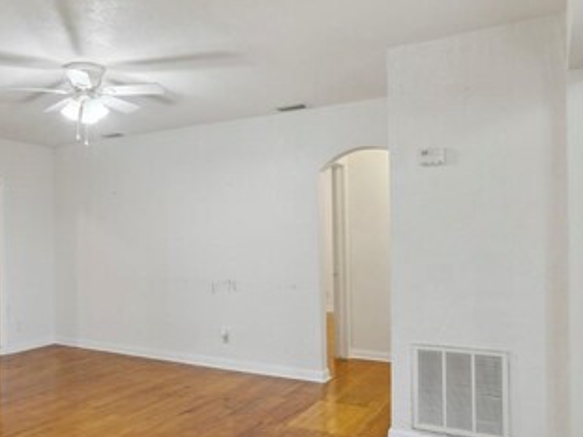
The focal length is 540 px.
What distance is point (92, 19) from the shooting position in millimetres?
2876

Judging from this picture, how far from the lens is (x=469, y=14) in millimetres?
3252

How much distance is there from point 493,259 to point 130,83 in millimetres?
2806

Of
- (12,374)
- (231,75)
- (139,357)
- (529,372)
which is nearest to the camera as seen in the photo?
(529,372)

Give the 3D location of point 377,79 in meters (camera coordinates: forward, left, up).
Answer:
(4.36, -0.62, 1.05)

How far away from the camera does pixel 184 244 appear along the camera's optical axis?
575cm

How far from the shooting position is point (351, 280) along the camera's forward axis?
6232mm

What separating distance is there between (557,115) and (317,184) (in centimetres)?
223

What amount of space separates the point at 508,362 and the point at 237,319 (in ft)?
9.08

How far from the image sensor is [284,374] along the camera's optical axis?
5.19 meters

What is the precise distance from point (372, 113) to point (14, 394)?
157 inches

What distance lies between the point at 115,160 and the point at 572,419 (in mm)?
5004

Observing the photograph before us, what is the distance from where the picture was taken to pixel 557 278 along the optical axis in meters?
3.31

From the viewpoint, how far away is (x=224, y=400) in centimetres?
439

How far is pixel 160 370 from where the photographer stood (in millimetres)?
5303

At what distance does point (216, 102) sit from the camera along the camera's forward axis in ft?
15.7

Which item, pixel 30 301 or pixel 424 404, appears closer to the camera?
pixel 424 404

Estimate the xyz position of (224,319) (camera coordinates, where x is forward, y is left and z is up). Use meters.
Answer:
(5.52, 0.72, -1.05)

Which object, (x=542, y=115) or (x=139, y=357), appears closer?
(x=542, y=115)

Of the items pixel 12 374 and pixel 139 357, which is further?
pixel 139 357

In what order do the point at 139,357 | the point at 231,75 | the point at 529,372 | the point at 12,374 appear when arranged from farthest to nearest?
the point at 139,357
the point at 12,374
the point at 231,75
the point at 529,372

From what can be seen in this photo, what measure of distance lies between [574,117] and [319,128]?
2407 mm

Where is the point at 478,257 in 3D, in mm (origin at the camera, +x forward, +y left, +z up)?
(3471, -1092, -245)
